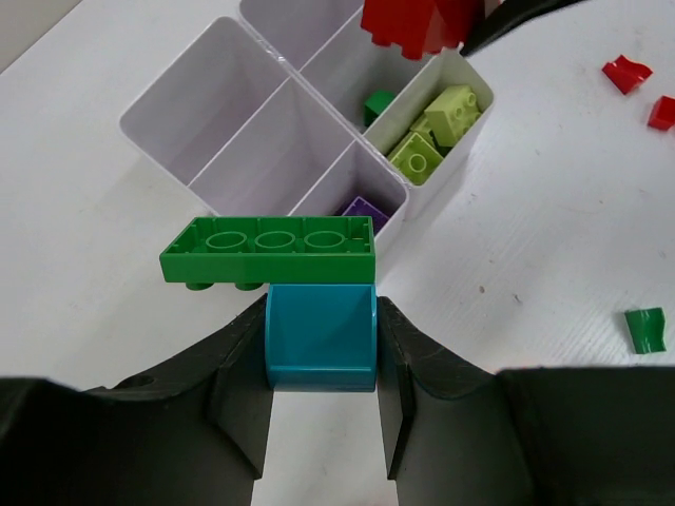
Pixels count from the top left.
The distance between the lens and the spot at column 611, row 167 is 33.9 cm.
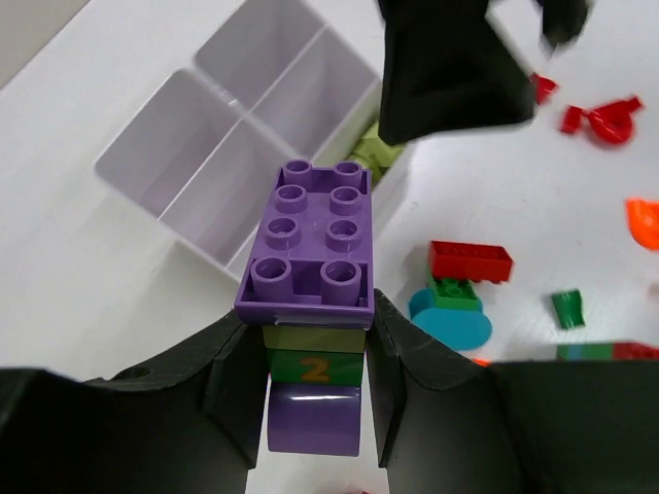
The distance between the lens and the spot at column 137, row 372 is 7.4 cm.
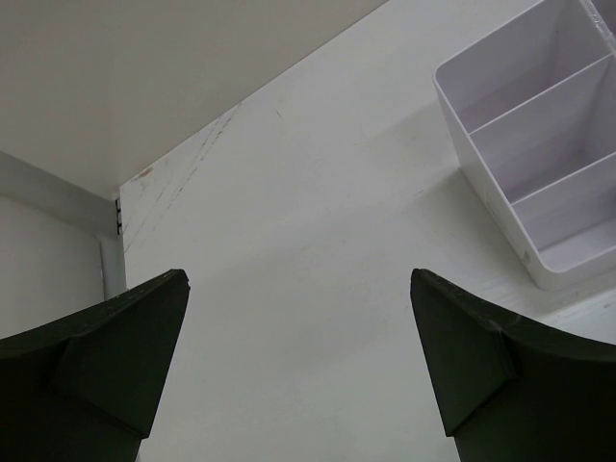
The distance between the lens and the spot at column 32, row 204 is 58.7 cm.
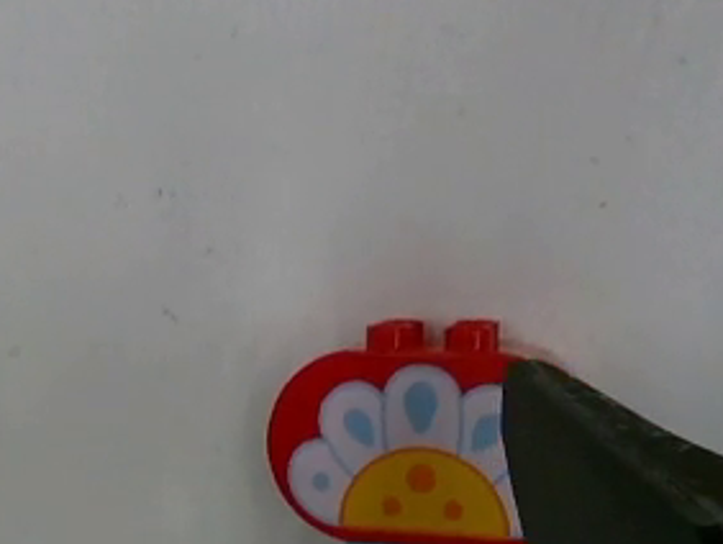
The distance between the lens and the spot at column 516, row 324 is 22.0 cm.
